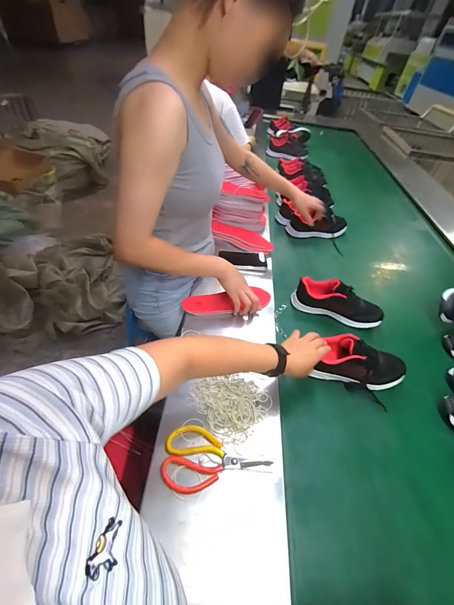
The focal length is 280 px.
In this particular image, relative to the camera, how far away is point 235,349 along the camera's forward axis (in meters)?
0.45

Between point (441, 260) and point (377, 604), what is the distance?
117.2 centimetres

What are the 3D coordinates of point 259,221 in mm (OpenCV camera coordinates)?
(122, -302, 1034)

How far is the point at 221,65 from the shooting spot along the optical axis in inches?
20.23

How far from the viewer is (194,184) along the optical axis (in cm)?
58.6

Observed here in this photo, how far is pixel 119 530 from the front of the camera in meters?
0.22

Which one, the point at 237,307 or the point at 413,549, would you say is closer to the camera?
the point at 413,549

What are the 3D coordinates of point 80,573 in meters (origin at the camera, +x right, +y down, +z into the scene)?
(-0.100, 0.185, 0.189)

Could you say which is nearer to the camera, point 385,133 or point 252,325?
point 252,325

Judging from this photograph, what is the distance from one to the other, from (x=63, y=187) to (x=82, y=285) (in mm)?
1439

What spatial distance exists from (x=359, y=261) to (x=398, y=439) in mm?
613

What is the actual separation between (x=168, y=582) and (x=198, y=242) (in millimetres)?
642

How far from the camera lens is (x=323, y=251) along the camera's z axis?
3.405 feet

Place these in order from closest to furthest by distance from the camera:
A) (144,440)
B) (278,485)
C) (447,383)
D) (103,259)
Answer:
(278,485), (447,383), (144,440), (103,259)

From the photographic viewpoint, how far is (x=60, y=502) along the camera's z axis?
0.19 m

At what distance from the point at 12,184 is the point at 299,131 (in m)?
1.99

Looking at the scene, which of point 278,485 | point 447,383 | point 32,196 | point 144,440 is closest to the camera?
point 278,485

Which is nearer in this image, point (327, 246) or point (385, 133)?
point (327, 246)

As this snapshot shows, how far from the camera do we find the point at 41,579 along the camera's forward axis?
0.555 feet

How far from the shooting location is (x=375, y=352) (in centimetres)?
64.7

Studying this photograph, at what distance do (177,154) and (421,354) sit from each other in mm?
793

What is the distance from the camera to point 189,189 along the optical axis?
0.59 meters

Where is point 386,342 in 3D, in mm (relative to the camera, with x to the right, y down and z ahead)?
(447, 113, 777)
